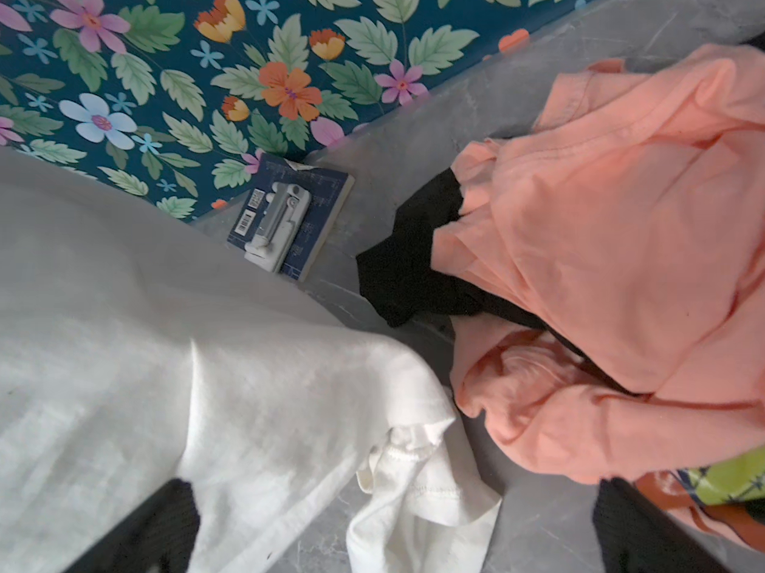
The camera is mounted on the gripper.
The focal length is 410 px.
(1) For the small blue card package at (312, 226), what's the left/right correction for the gripper?
Solution: 0.088m left
(2) if the hand moves 0.55m straight ahead, does it still fall short of the small blue card package at (312, 226)
True or false?
Solution: False
